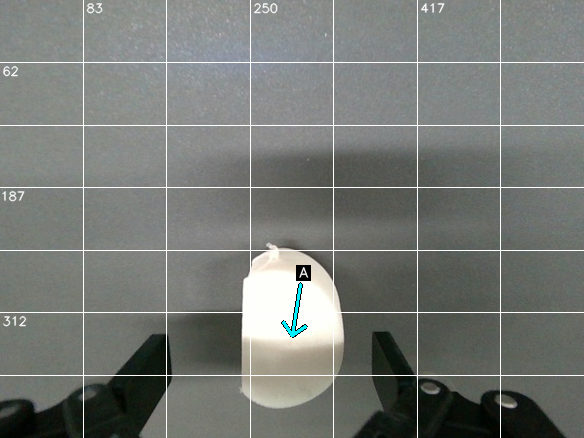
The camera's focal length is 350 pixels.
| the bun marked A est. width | 3.9 centimeters |
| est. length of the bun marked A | 6.4 centimeters |
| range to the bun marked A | 13.5 centimeters |
